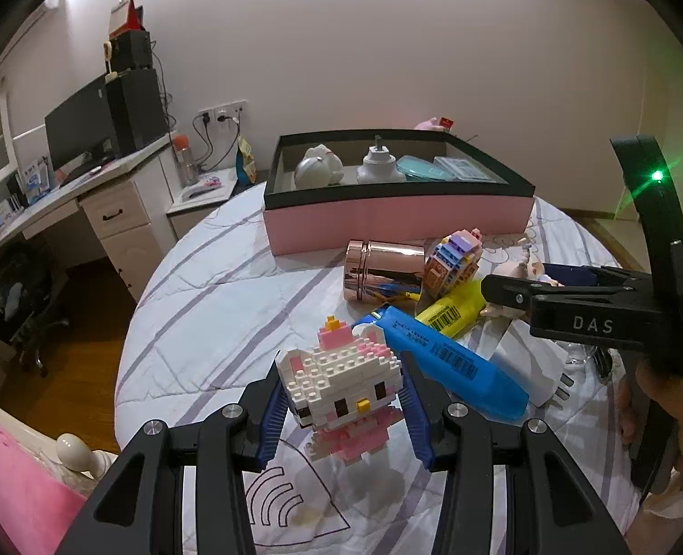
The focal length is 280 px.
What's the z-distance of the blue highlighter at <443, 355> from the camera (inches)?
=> 5.3 inches.
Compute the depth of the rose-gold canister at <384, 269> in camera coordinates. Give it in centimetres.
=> 17.2 centimetres.
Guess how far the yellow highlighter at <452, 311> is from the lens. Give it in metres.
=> 0.170 metres.
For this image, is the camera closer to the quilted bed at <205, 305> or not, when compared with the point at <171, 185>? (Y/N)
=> Y.
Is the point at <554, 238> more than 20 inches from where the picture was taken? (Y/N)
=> N.
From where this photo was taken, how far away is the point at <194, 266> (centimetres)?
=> 23.2 centimetres.
